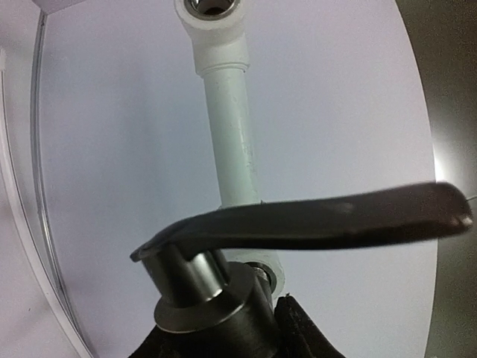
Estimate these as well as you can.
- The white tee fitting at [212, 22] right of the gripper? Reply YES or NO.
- NO
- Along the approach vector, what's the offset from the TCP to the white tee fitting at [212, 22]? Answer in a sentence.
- The approach depth from the fingertips to the white tee fitting at [212, 22] is about 0.068 m.
